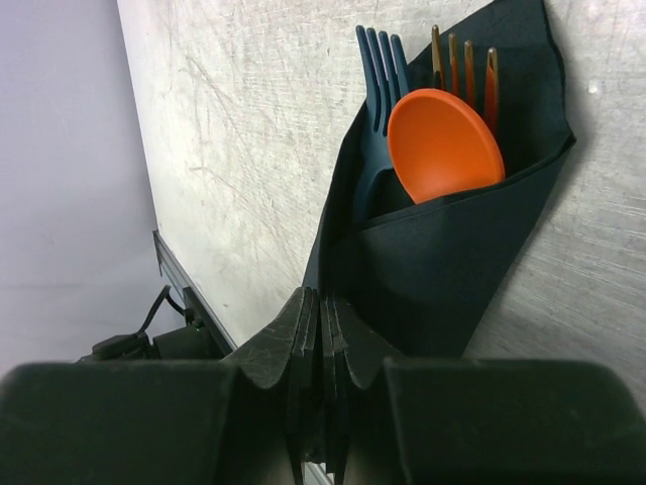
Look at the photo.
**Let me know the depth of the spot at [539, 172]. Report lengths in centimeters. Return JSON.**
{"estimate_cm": 9.6}

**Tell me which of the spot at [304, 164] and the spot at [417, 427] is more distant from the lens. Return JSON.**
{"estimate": "spot at [304, 164]"}

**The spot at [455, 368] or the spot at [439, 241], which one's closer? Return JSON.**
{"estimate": "spot at [455, 368]"}

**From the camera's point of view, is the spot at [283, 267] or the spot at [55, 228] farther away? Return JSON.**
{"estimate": "spot at [55, 228]"}

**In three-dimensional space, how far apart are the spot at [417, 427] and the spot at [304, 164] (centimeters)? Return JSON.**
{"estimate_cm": 18.7}

